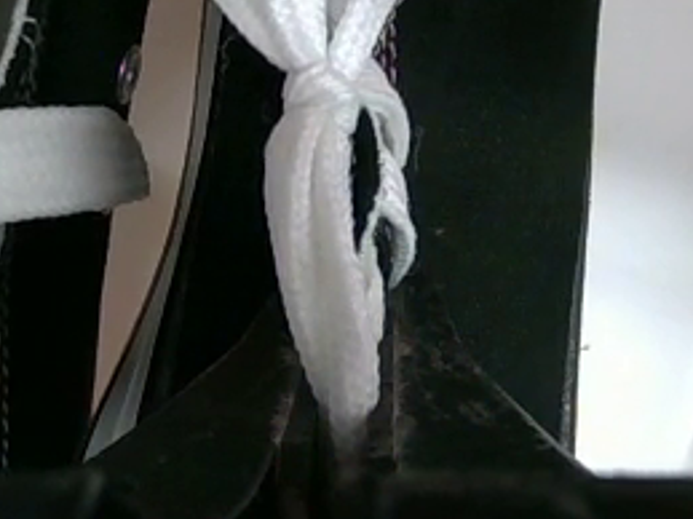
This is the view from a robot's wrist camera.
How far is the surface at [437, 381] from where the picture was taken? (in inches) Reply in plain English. The surface at [437, 381] sits about 3.9 inches away.
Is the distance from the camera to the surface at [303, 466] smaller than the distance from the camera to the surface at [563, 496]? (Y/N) N
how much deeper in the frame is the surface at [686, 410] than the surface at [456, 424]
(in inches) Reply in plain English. Something like 7.3 inches.
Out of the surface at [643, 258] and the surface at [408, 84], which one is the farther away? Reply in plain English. The surface at [643, 258].
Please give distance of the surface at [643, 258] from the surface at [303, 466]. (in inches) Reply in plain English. The distance is about 7.4 inches.
